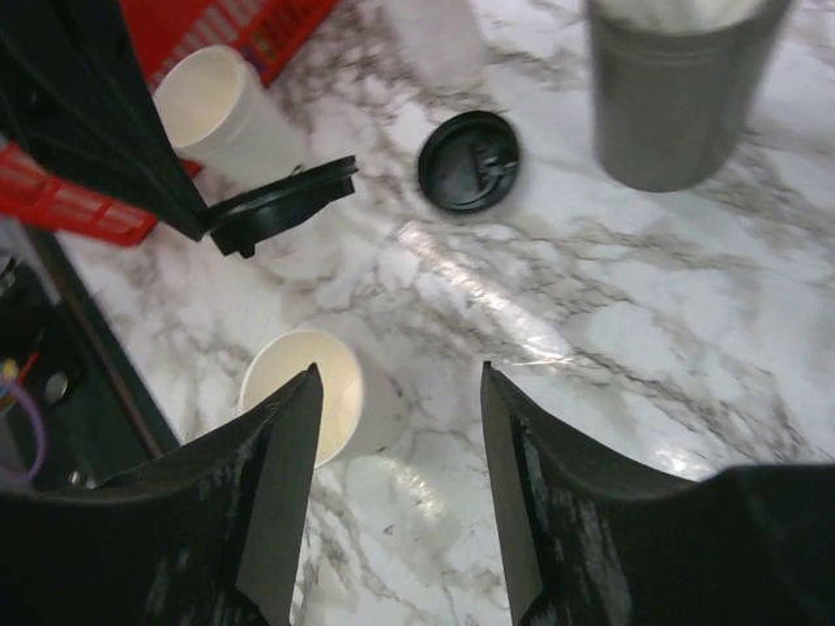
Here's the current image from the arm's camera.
A gripper closing on the black lid located at column 467, row 163 needs an opening of about 9 centimetres.
The nearer to the camera, of the cup located at column 363, row 410 and the black lid located at column 467, row 163, is the cup.
